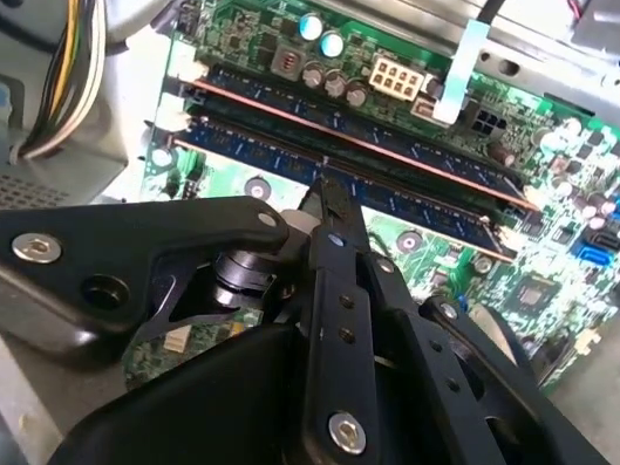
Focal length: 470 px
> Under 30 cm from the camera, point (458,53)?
Yep
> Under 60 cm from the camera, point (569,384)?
Yep
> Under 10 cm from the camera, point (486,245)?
Nope
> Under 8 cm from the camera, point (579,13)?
Nope
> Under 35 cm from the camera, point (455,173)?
Yep
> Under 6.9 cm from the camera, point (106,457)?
Yep
